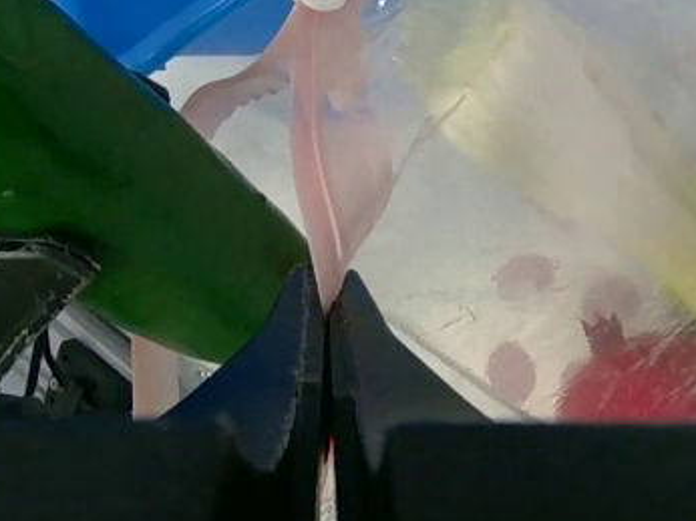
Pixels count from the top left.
the spot at pixel x=17, y=298 z-depth: 16.6 cm
distance camera to the spot at pixel x=155, y=290: 17.9 cm
the spot at pixel x=35, y=29 z distance from camera: 14.2 cm
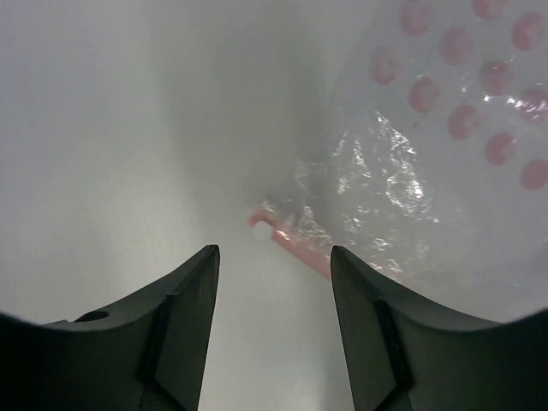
the spot at pixel x=154, y=78 z-depth: 24.7 cm
distance camera to the spot at pixel x=287, y=227: 27.9 cm
the spot at pixel x=496, y=251 z distance from camera: 29.5 cm
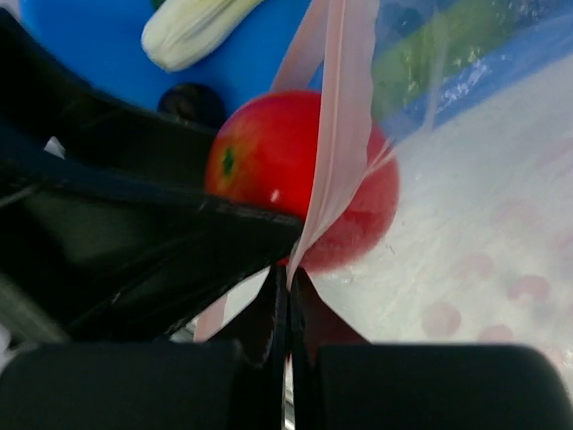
the spot at pixel x=454, y=308 z-depth: 31.2 cm
distance camera to the spot at pixel x=425, y=79: 28.2 cm
the spot at pixel x=183, y=184 z distance from camera: 19.0 cm
